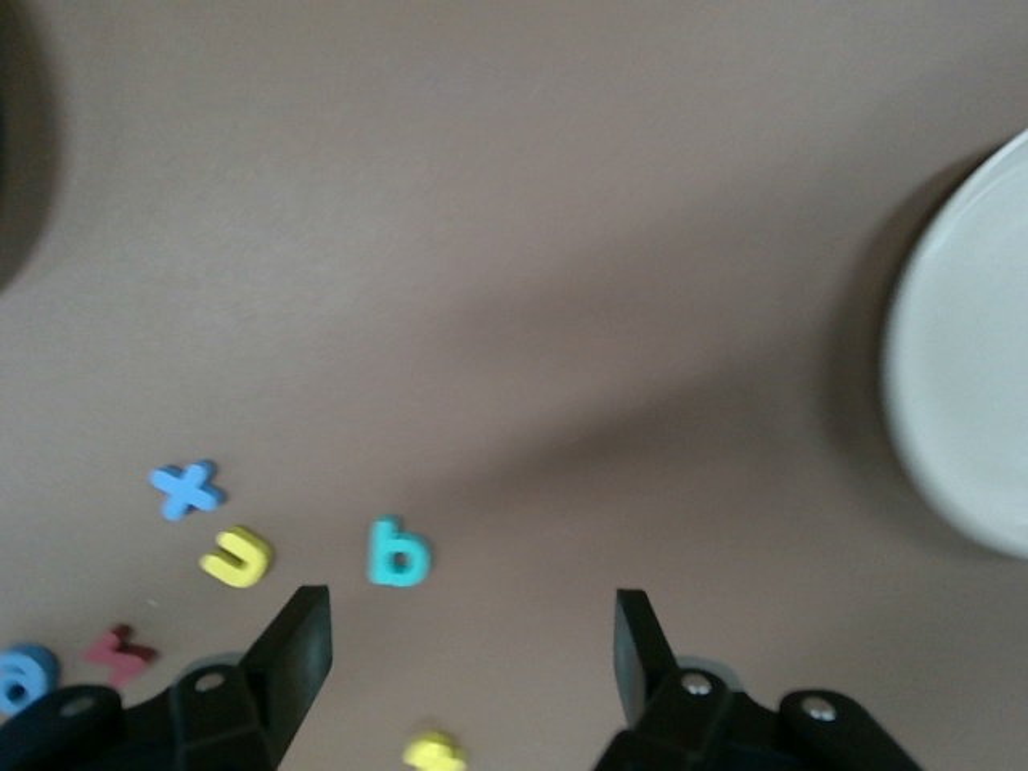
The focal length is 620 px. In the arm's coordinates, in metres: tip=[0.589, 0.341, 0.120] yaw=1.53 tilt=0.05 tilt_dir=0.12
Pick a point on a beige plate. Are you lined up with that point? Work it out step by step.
Beige plate: pixel (964, 387)
Where the gripper would land: (489, 472)
Gap right in the image: about 0.215 m
Gap up in the image: about 0.038 m
Image right, in the arm's axes = (cos(yaw), sin(yaw)) = (cos(1.53), sin(1.53)) = (0.041, 0.999)
Image up, in the arm's axes = (-sin(yaw), cos(yaw)) = (-0.999, 0.041)
Move = gap right * image right + gap up * image up = 0.215 * (0.041, 0.999) + 0.038 * (-0.999, 0.041) = (-0.029, 0.216) m
New position = tip + move = (0.589, 0.341) + (-0.029, 0.216) = (0.560, 0.557) m
Distance to move = sqrt((-0.029)^2 + 0.216^2) = 0.218 m
Lined up (within 0.02 m)? 0.218 >= 0.02, so no
